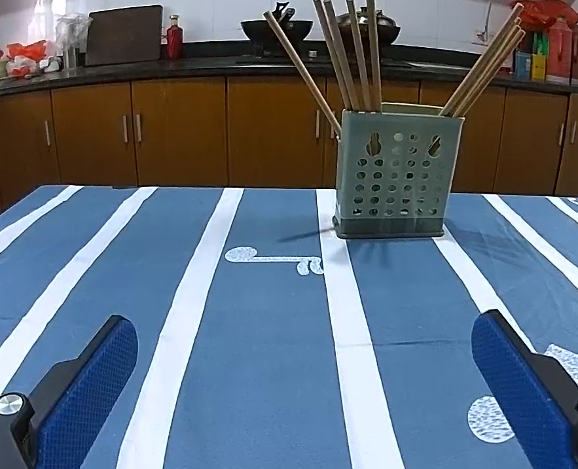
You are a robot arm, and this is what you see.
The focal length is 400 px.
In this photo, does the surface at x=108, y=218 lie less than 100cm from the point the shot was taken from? yes
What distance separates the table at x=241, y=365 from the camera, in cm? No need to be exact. It's about 27cm away.
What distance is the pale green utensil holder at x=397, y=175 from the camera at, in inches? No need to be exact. I'd estimate 17in.
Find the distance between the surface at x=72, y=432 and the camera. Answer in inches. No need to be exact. Roughly 3in from the viewpoint.
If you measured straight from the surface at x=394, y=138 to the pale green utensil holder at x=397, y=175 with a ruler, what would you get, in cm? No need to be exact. 4cm
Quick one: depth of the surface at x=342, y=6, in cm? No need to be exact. 181cm, roughly.
